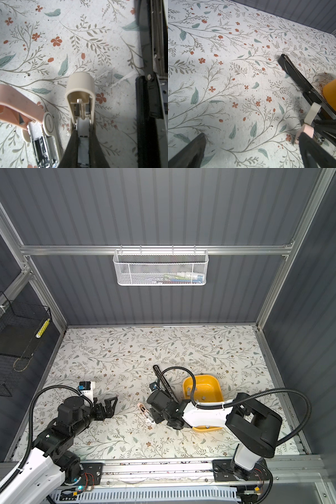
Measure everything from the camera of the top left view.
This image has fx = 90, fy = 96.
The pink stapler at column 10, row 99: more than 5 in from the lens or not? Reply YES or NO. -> NO
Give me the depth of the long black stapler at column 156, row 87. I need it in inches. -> ~3.9 in
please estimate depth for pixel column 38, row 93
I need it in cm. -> ~13.5 cm
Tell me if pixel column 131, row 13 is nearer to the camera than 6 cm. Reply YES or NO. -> NO
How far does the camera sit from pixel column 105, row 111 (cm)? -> ~12.5 cm
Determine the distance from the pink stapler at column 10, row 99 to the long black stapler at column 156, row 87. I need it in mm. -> ~134 mm
